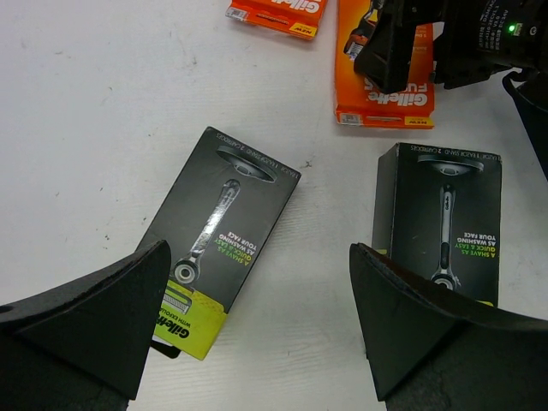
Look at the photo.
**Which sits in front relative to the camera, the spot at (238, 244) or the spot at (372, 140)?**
The spot at (238, 244), by the look of it.

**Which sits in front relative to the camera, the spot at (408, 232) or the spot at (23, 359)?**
The spot at (23, 359), by the look of it.

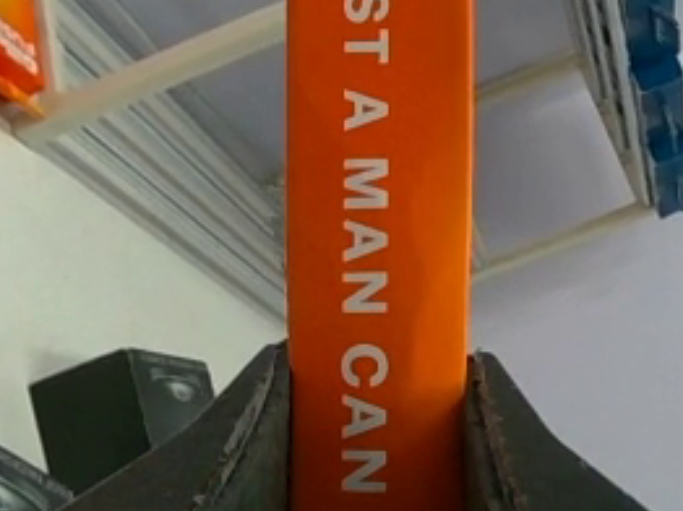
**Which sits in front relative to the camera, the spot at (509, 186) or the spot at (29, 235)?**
The spot at (29, 235), by the look of it.

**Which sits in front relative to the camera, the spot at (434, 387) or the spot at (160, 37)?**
The spot at (434, 387), by the look of it.

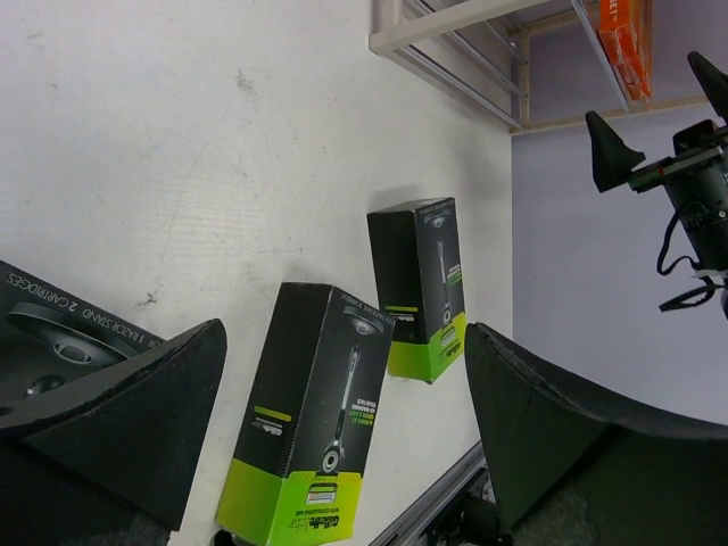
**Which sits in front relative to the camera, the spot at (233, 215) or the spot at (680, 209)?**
The spot at (233, 215), by the look of it.

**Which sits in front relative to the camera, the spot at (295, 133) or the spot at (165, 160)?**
The spot at (165, 160), by the look of it.

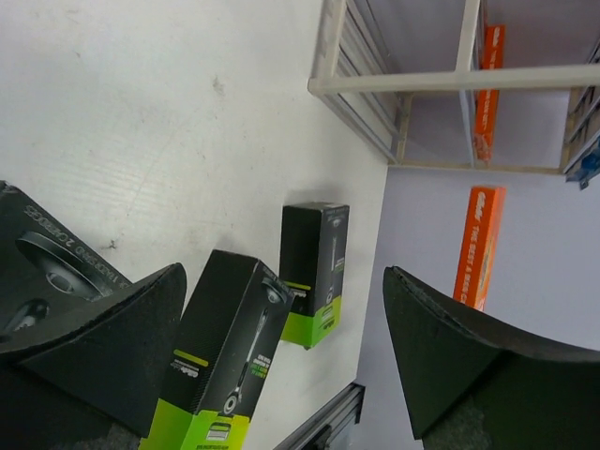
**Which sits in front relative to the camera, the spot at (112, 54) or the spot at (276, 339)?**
The spot at (112, 54), by the look of it.

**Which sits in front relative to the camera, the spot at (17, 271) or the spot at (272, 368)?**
The spot at (17, 271), by the look of it.

